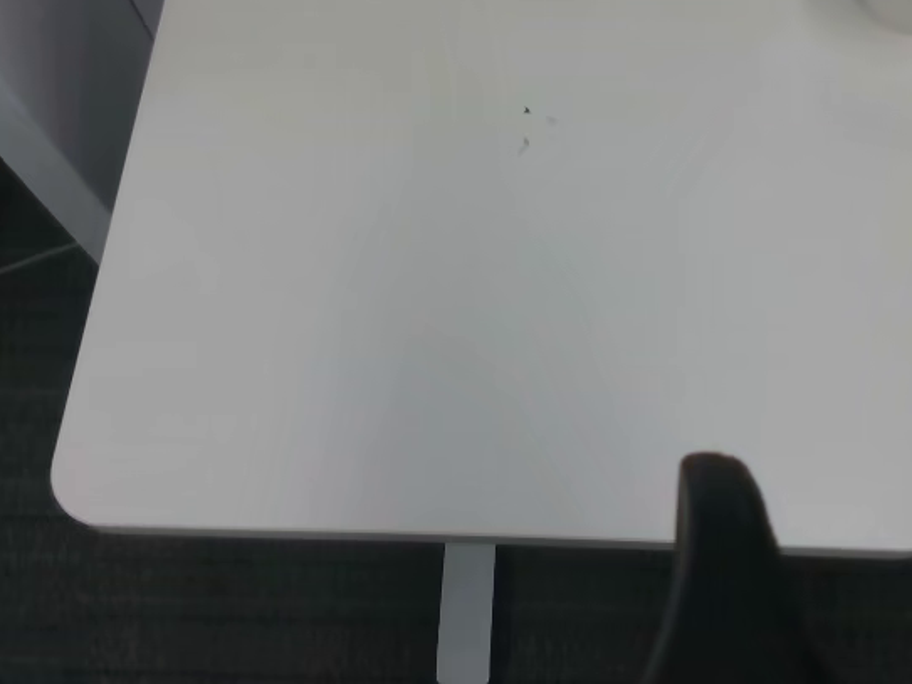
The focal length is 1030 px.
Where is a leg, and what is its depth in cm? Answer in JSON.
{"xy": [464, 632], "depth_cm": 130.3}
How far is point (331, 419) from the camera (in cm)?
50.4
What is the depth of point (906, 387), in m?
0.496
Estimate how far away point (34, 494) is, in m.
1.429
